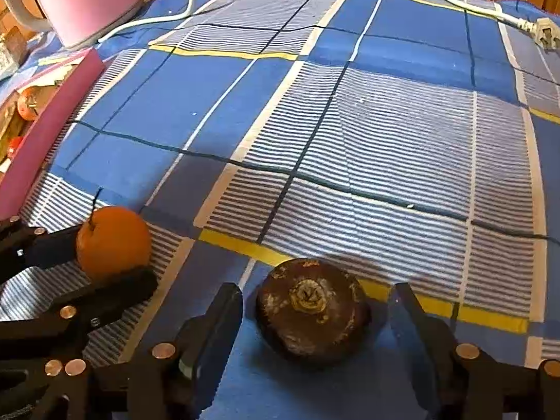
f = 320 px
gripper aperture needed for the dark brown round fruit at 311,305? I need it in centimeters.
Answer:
4.3 centimetres
